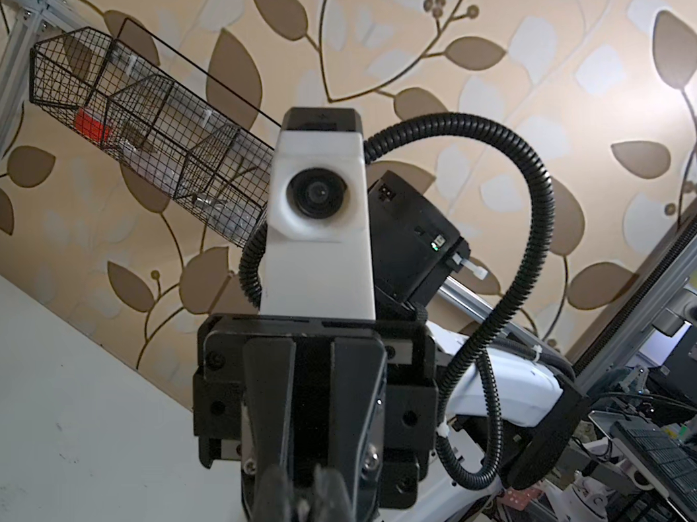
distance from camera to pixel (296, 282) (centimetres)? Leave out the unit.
17.5

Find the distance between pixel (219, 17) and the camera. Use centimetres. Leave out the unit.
66.9

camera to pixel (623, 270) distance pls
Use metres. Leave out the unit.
0.723

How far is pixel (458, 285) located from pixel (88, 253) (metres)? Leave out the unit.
0.650

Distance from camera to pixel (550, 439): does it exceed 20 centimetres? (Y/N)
Y

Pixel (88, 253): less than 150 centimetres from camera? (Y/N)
Y

